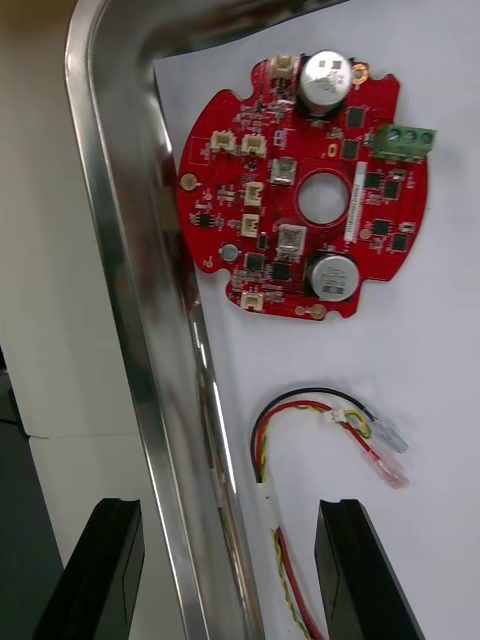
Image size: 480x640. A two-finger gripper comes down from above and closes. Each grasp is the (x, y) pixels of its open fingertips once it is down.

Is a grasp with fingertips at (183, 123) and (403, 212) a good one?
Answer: Yes

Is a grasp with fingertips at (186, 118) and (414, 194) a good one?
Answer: Yes

